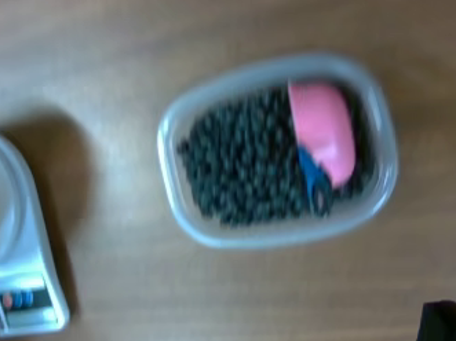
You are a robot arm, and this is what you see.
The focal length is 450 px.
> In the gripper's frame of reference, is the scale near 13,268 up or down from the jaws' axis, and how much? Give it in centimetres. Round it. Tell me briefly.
Move the gripper 22 centimeters down.
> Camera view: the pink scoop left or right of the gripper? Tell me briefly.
Right, as far as I can tell.
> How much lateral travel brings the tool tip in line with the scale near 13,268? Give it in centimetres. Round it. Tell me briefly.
Should be 20 centimeters to the left.
